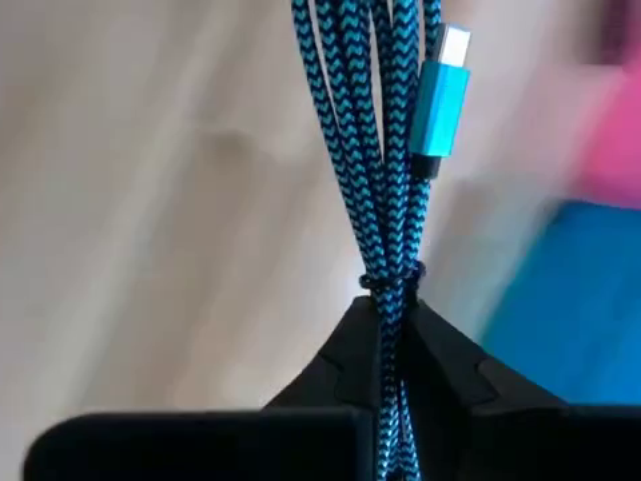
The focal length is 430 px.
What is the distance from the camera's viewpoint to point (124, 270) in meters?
0.16

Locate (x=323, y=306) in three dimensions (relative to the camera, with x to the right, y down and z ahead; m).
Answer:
(0.002, 0.032, 0.213)

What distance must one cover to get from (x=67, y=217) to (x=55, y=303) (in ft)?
0.10

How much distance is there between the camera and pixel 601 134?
0.25 metres

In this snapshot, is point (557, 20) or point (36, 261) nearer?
point (36, 261)

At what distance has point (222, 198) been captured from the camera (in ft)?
0.54

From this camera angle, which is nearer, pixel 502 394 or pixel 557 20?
pixel 502 394

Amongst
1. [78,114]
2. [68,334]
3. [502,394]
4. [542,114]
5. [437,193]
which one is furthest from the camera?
[542,114]

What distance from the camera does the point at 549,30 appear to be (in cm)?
23.5

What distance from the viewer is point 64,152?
0.13 meters

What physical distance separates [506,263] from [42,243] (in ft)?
0.85

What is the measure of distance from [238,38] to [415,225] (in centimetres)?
10.1

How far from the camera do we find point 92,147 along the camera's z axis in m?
0.14

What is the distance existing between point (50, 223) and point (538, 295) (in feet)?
0.83

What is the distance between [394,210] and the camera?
8.5 centimetres

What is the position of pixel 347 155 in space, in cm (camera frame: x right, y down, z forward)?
(0.6, -1.7, 8.5)

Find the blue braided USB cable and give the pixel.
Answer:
[379, 159]

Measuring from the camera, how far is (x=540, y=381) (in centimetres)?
24.4
